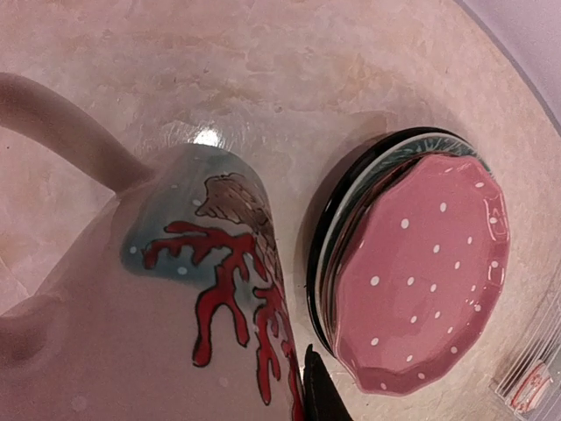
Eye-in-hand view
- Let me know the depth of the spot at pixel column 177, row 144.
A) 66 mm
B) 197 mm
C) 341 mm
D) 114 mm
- B
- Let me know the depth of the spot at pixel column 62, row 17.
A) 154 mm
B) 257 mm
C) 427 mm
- A
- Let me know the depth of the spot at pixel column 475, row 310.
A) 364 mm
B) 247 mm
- B
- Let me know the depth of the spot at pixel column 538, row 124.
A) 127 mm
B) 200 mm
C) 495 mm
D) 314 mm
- D
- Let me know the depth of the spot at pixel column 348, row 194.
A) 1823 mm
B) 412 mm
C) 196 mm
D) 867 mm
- C
